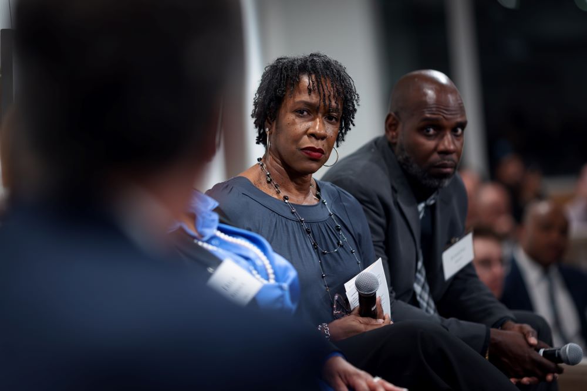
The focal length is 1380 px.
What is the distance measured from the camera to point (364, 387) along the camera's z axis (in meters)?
2.46

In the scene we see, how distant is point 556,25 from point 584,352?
29.3 ft

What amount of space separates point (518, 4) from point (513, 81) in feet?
2.86

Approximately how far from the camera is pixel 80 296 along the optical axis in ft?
4.72

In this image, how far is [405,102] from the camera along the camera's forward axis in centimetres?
491

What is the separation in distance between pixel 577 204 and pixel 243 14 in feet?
36.2

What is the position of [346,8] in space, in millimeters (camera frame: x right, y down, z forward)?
(497, -1752, 12953)

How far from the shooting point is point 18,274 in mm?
1479

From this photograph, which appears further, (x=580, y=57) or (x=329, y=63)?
(x=580, y=57)

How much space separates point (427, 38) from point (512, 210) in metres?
3.81

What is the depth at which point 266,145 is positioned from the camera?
405cm

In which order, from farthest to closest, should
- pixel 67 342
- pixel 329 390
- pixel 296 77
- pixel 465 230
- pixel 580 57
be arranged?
pixel 580 57 > pixel 465 230 > pixel 296 77 > pixel 329 390 > pixel 67 342

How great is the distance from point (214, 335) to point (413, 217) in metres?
3.31

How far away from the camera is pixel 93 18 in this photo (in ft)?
5.05

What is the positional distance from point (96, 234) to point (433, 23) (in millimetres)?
14432

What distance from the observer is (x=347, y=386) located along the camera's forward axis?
8.25 feet

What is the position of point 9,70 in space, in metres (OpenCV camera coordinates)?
(-0.48, -0.21, 2.31)

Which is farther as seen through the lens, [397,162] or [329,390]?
[397,162]

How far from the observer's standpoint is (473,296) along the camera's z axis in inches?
195

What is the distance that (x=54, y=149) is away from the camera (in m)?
1.58

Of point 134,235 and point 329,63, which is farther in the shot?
point 329,63

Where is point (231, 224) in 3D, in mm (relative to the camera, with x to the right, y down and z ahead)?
(-148, 70, 3301)

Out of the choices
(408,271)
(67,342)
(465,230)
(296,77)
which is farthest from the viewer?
(465,230)
